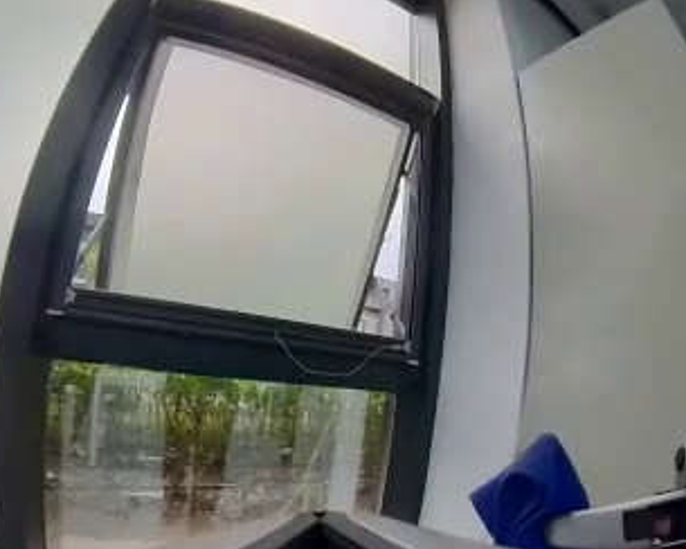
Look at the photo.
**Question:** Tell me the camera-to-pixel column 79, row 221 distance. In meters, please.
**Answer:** About 0.557 meters

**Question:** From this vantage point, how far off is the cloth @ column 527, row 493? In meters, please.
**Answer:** About 0.196 meters

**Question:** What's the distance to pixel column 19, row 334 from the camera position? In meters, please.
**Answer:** About 0.440 meters

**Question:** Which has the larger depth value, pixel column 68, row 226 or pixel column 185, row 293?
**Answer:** Pixel column 185, row 293

